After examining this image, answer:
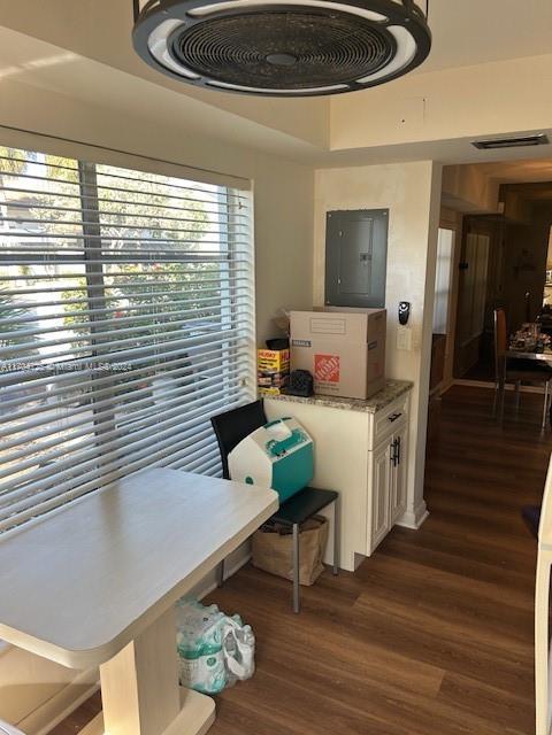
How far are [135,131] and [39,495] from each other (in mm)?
1368

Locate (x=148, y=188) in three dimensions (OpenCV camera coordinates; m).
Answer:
(-0.51, -0.72, 2.27)

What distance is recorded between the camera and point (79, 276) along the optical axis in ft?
6.44

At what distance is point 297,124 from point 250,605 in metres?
2.21

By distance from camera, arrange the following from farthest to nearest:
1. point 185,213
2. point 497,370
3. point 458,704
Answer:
point 497,370 > point 185,213 > point 458,704

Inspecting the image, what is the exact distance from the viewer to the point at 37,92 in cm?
173

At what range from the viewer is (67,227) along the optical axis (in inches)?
75.9

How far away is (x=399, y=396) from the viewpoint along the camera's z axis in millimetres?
3066

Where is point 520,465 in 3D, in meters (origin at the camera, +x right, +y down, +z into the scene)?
(1.91, 0.77, 4.39)

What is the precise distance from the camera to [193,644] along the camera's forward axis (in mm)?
2141

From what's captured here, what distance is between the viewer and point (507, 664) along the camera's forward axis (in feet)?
7.50

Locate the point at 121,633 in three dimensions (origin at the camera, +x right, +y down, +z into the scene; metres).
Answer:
(-0.36, 0.62, 1.31)

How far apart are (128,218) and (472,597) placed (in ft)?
7.68

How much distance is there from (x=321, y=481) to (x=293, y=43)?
235 cm

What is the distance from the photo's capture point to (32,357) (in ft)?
6.00

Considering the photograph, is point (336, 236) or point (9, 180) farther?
point (336, 236)

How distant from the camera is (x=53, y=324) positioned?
1909mm

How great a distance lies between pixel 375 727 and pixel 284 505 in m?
0.97

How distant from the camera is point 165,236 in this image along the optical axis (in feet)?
7.79

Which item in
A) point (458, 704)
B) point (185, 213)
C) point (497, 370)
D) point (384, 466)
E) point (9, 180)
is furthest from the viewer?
point (497, 370)

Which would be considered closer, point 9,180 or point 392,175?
point 9,180

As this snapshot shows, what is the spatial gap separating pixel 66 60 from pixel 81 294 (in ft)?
2.52

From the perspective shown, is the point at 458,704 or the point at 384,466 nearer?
the point at 458,704
